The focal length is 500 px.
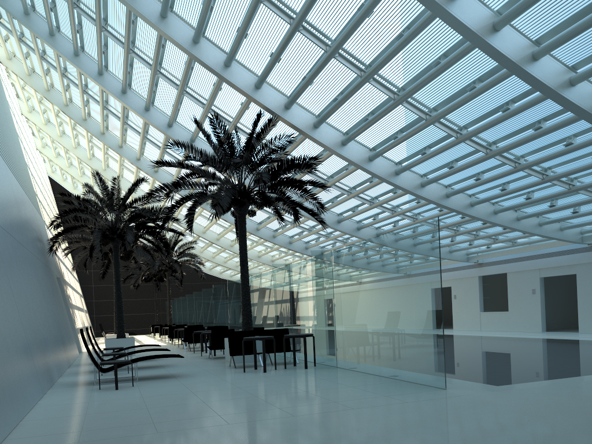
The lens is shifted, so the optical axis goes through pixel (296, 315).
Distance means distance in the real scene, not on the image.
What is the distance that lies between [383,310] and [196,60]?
887cm

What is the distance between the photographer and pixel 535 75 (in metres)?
9.16

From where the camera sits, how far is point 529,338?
18.2 m

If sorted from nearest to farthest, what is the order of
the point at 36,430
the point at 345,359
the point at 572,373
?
the point at 36,430, the point at 572,373, the point at 345,359

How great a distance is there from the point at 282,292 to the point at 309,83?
5.37m

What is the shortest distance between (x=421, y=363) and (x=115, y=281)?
13440mm

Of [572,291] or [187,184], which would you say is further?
[572,291]

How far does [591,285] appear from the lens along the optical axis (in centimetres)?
1853

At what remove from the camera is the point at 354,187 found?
18129 millimetres

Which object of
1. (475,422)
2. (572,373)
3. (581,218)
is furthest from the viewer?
(581,218)

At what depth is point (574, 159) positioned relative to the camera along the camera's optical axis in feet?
41.8

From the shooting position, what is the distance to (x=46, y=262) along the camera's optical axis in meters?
17.1

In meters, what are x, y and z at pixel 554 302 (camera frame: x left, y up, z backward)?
(-11.46, 0.61, -22.37)

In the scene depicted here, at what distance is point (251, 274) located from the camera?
16.6 metres

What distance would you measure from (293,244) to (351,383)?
18.9 metres

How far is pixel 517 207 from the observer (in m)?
15.6

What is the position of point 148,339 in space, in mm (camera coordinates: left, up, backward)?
(9290, -1506, -31826)

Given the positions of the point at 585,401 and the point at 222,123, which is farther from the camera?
the point at 222,123

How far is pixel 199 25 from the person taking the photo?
40.8ft

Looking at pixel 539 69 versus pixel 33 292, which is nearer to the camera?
pixel 539 69

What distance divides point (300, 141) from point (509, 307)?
12.6 metres

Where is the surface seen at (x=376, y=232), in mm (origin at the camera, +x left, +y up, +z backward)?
(-3476, 3633, -21883)

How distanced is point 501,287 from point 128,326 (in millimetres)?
29207
